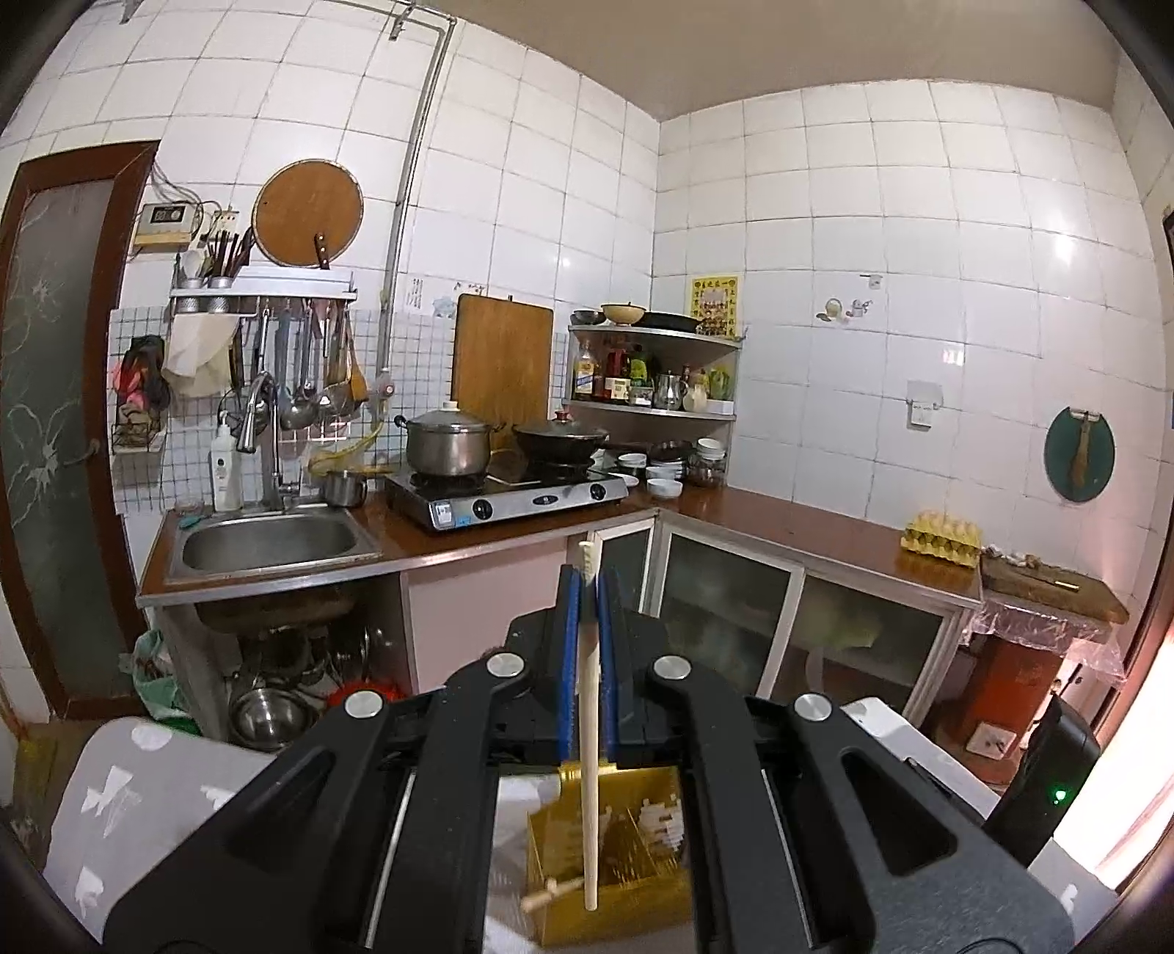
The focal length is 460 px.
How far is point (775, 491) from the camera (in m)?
1.817
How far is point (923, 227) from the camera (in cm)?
120.0
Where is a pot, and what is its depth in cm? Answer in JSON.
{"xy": [446, 442], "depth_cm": 117.3}
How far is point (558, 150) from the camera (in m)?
1.629
